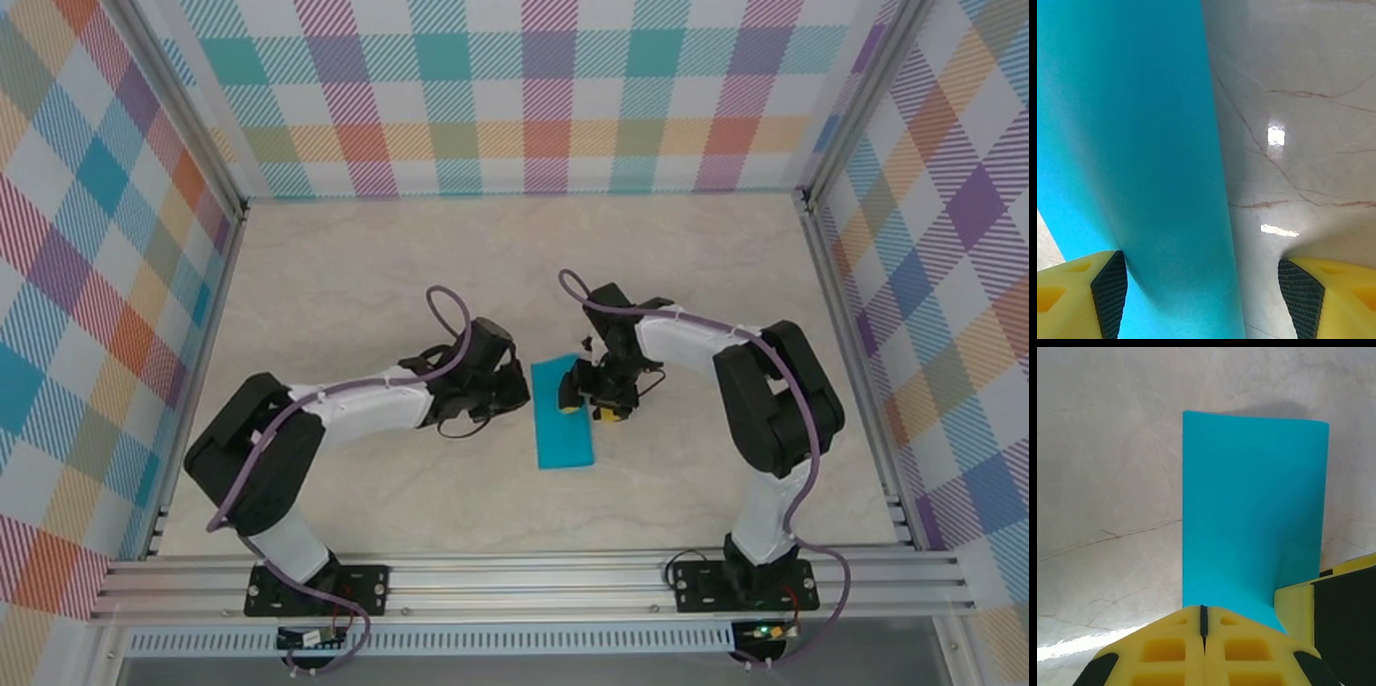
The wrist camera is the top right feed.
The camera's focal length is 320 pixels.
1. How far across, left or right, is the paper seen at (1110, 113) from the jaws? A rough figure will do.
From here, 0.02 metres left.
